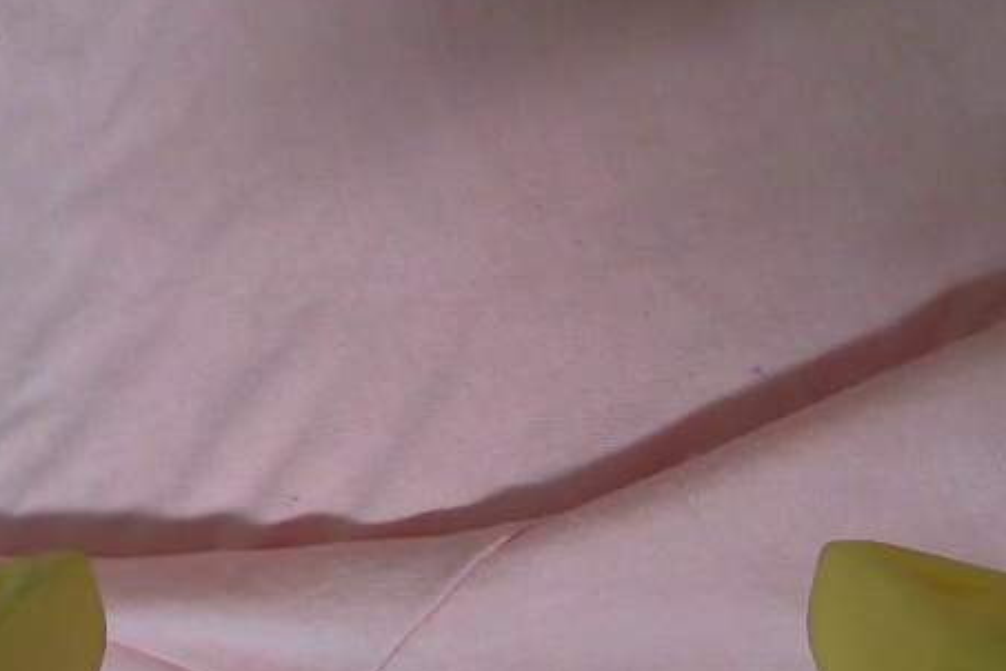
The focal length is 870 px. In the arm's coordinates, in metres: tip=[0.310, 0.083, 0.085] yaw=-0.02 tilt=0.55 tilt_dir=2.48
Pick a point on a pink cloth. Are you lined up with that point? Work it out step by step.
Pink cloth: at (507, 185)
Where the gripper would land: (629, 407)
Offset right in the picture ~ -0.023 m
Offset up in the picture ~ 0.041 m
Picture right, in the arm's axes = (cos(yaw), sin(yaw)) = (cos(-0.02), sin(-0.02)) = (1.000, -0.020)
Picture up, in the arm's axes = (-sin(yaw), cos(yaw)) = (0.020, 1.000)
Move = offset right * picture right + offset up * picture up = -0.023 * (1.000, -0.020) + 0.041 * (0.020, 1.000) = (-0.022, 0.041) m
New position = tip + move = (0.310, 0.083) + (-0.022, 0.041) = (0.288, 0.124) m
Distance to move = sqrt((-0.022)**2 + 0.041**2) = 0.047 m
Lined up (within 0.02 m)? 0.047 >= 0.02, so no
